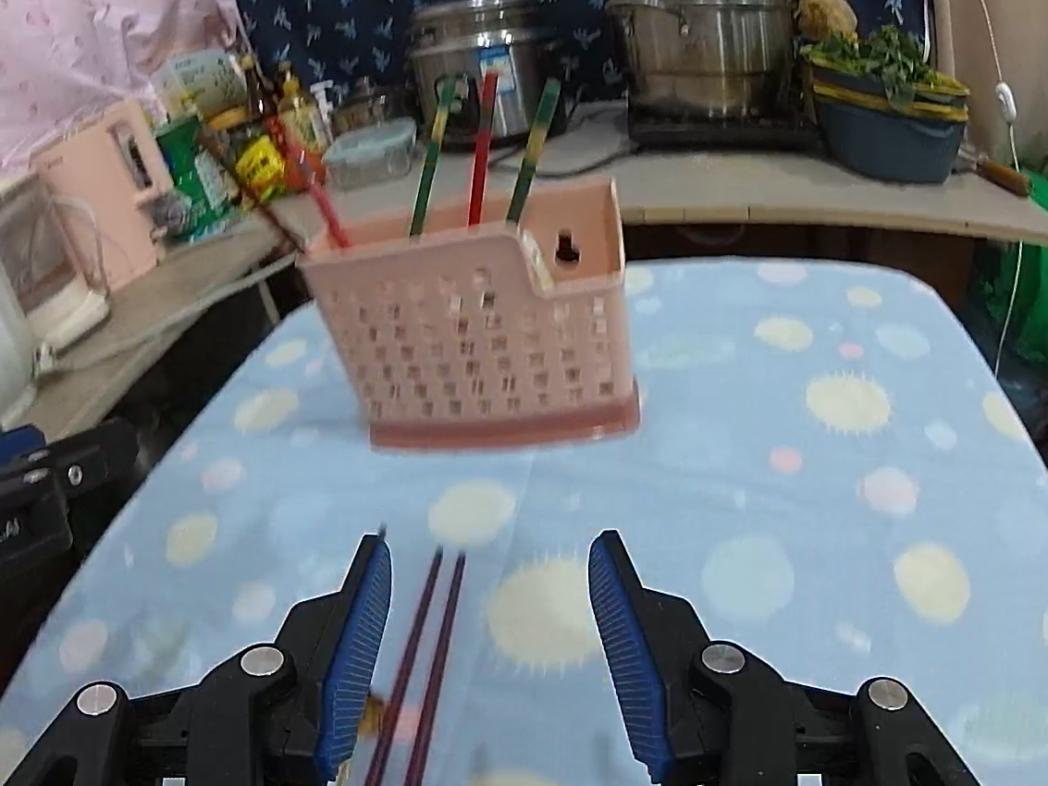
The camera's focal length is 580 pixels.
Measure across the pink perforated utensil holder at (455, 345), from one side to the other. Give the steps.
Real size ≈ 15.8 cm
Edge pixels: (455, 199), (485, 446)
Size in the image = √((485 − 455)² + (446 − 199)²) = 249 px
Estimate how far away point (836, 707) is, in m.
0.067
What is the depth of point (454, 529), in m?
0.324
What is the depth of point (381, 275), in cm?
30.8
